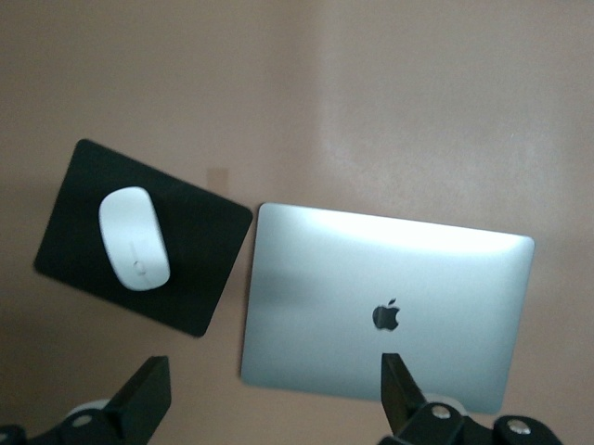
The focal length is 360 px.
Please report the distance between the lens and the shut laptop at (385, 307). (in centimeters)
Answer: Approximately 39.7cm
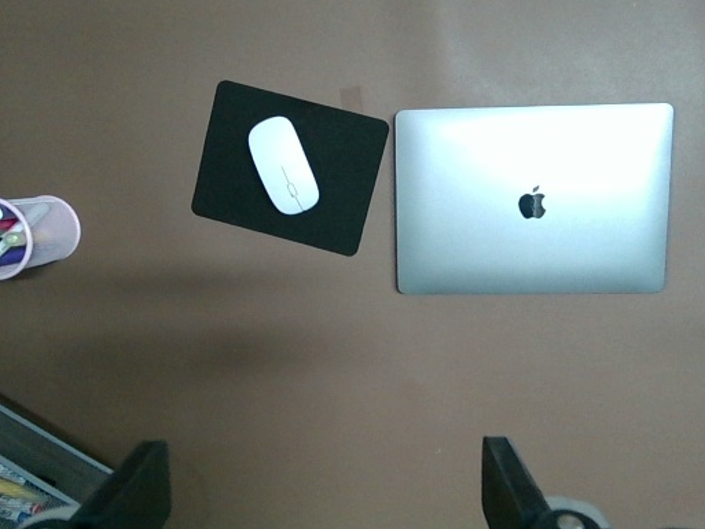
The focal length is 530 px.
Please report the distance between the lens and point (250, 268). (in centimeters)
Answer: Approximately 64.3cm
